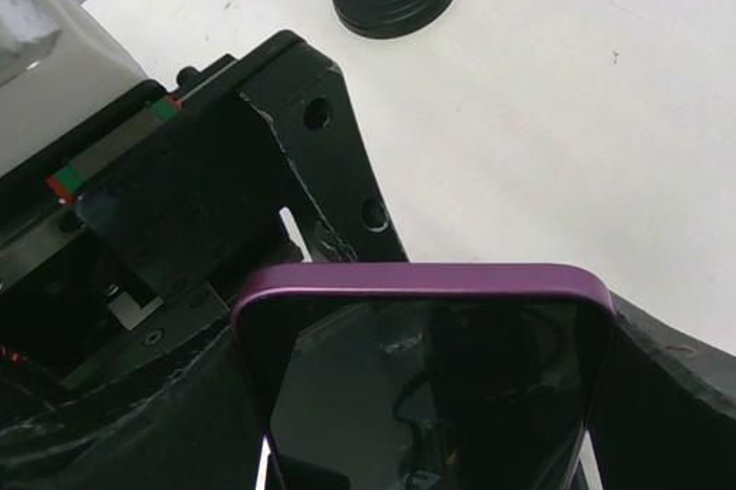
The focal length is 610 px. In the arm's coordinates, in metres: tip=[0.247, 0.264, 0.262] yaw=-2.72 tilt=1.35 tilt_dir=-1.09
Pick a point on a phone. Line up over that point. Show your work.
Phone: at (425, 364)
Spot straight below the gripper: (519, 413)
Error right in the image ≈ 0.009 m (measured parallel to the ground, though from here the point appears left of the landing spot)
Error up in the image ≈ -0.025 m (measured parallel to the ground, though from here the point appears above the landing spot)
Image right, in the arm's axes = (cos(yaw), sin(yaw)) = (cos(-2.72), sin(-2.72)) = (-0.912, -0.409)
Image up, in the arm's axes = (-sin(yaw), cos(yaw)) = (0.409, -0.912)
Move = error right * image right + error up * image up = 0.009 * (-0.912, -0.409) + (-0.025) * (0.409, -0.912) = (-0.018, 0.019) m
Goal = tip + move = (0.247, 0.264) + (-0.018, 0.019) = (0.229, 0.283) m
Distance to move = sqrt((-0.018)^2 + 0.019^2) = 0.026 m
Lined up before the move (within 0.02 m)? 0.026 >= 0.02, so no
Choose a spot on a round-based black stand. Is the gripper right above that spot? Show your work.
Round-based black stand: at (388, 4)
Spot straight below the gripper: (519, 413)
Error right in the image ≈ -0.081 m
Error up in the image ≈ 0.326 m
Image right, in the arm's axes = (cos(yaw), sin(yaw)) = (cos(-2.72), sin(-2.72)) = (-0.912, -0.409)
Image up, in the arm's axes = (-sin(yaw), cos(yaw)) = (0.409, -0.912)
Move = error right * image right + error up * image up = -0.081 * (-0.912, -0.409) + 0.326 * (0.409, -0.912) = (0.207, -0.264) m
Goal = tip + move = (0.247, 0.264) + (0.207, -0.264) = (0.454, 0.000) m
Distance to move = sqrt(0.207^2 + (-0.264)^2) = 0.335 m
Lined up (within 0.02 m)? 0.335 >= 0.02, so no
